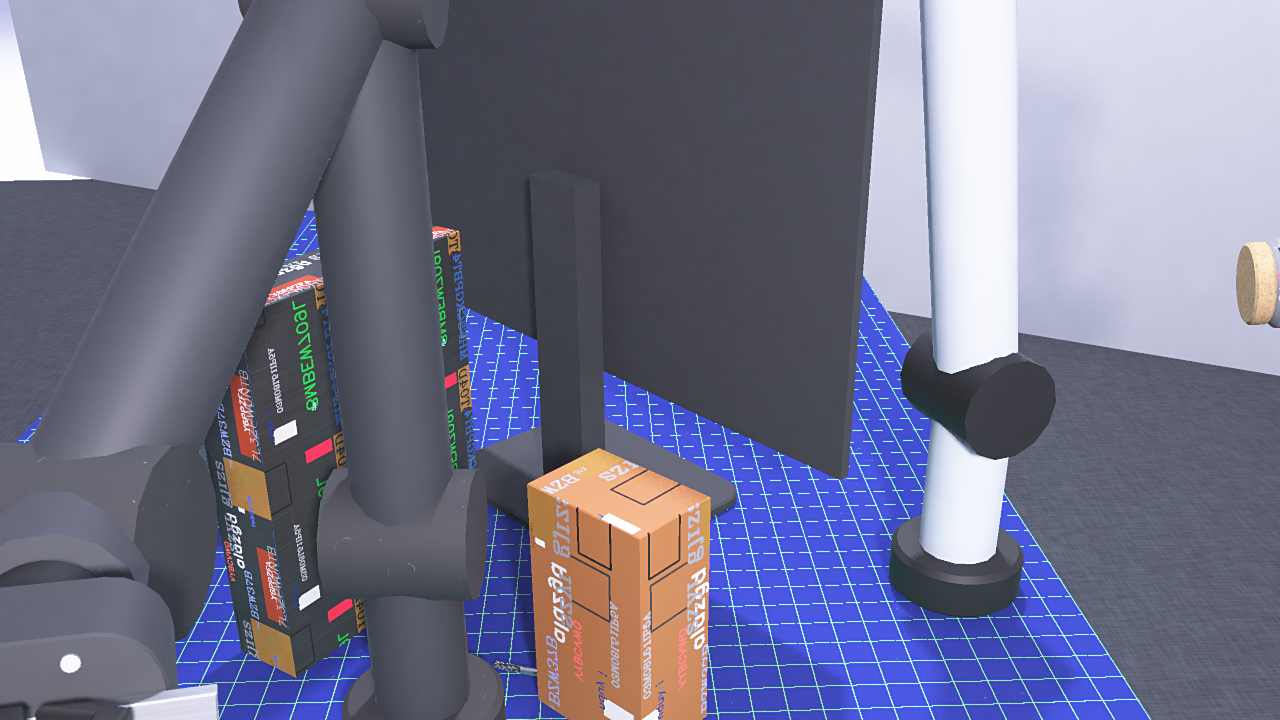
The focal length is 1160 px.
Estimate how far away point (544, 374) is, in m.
0.97
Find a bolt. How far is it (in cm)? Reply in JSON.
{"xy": [515, 668], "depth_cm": 78.5}
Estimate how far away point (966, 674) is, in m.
0.78
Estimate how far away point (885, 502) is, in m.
0.99
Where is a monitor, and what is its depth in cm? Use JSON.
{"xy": [661, 215], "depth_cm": 84.5}
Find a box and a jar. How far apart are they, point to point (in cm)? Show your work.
Box: pixel (619, 591), depth ≈ 66.7 cm
Jar: pixel (1259, 283), depth ≈ 89.7 cm
Difference in the image plane ≈ 52.7 cm
Depth difference = 89.7 − 66.7 = 23.0 cm
Straight-line distance = √(difference in the image plane² + depth difference²) = √(52.7² + 23.0²) = 57.5 cm
